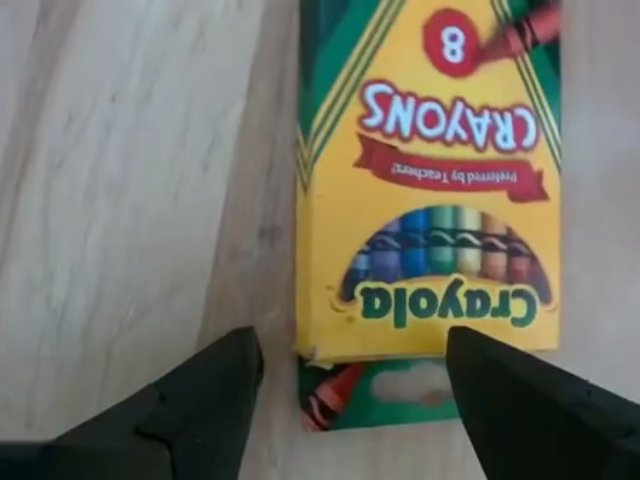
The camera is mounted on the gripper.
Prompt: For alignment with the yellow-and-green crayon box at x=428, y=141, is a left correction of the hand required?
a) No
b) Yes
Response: a)

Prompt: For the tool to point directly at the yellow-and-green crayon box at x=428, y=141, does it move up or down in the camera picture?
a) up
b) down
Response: a)

